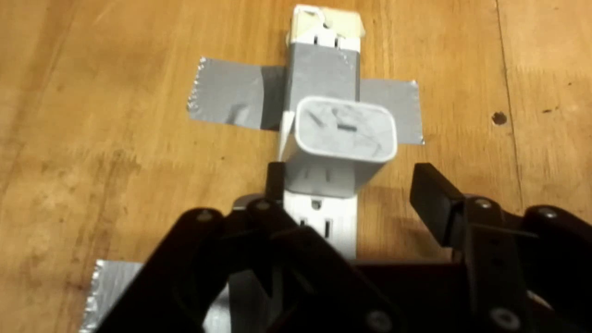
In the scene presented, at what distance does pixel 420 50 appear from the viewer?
0.242 m

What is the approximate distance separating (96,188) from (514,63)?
28.9 centimetres

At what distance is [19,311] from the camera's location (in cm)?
17.7

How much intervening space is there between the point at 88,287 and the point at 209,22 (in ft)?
0.609

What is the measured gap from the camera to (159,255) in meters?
0.092

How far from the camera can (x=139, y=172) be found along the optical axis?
0.205 meters

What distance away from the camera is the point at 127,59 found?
0.757ft

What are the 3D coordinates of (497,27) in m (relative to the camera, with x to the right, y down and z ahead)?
(0.148, -0.104, 0.251)

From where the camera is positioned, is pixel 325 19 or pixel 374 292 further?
pixel 325 19

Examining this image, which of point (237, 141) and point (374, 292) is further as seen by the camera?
point (237, 141)

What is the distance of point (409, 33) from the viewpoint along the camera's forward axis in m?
0.247

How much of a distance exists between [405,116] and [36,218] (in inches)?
9.10

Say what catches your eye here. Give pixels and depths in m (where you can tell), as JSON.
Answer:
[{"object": "white boxy adapter", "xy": [347, 129], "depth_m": 0.141}, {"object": "white power strip", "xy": [319, 229]}]

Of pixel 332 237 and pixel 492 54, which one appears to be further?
pixel 492 54

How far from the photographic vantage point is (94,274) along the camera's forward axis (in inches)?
7.26

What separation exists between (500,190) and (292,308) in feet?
0.592

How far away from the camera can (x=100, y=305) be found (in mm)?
179

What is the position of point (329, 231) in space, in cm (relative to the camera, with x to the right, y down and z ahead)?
(1.6, 3.1, 16.8)
